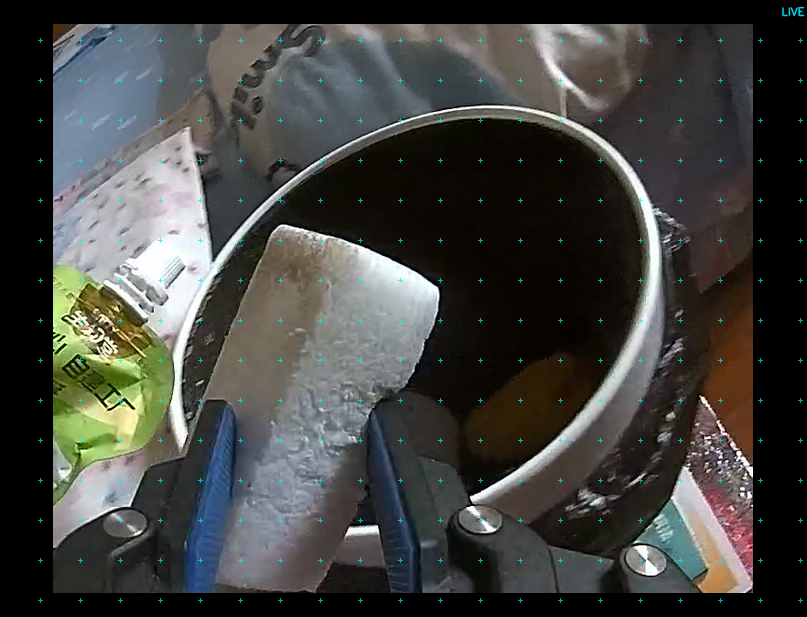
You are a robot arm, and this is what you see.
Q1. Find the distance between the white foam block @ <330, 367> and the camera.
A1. Roughly 11 centimeters.

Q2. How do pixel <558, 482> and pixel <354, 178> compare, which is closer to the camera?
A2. Pixel <558, 482>, it seems.

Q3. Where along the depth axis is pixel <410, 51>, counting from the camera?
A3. That's 38 centimeters.

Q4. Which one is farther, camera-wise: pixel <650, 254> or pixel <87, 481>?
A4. Pixel <87, 481> is further.

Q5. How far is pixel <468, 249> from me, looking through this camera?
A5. I'd estimate 30 centimeters.

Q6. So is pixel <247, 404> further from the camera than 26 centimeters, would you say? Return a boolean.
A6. false

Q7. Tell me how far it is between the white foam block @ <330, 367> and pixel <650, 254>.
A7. Approximately 11 centimeters.

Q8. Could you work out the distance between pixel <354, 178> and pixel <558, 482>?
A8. About 19 centimeters apart.

